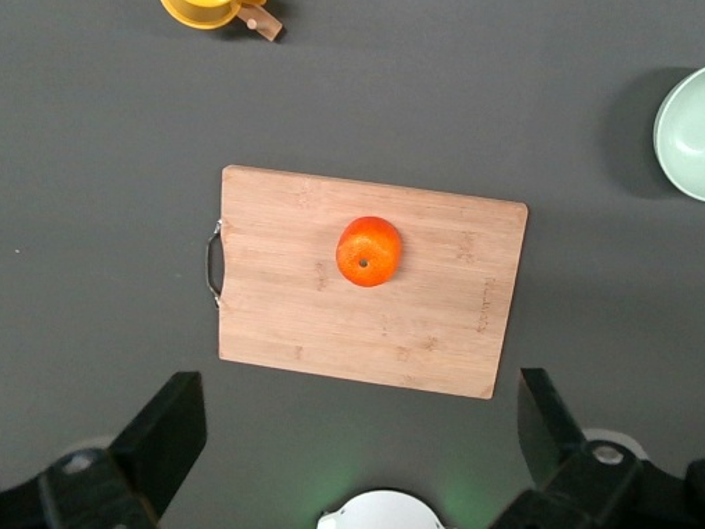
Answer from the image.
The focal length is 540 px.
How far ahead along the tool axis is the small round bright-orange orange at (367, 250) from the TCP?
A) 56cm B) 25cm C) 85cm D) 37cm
D
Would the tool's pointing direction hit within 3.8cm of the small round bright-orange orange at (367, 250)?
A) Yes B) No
A
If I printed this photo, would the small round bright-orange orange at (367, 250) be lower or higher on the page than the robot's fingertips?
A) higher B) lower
A
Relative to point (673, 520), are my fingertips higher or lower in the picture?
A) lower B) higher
B
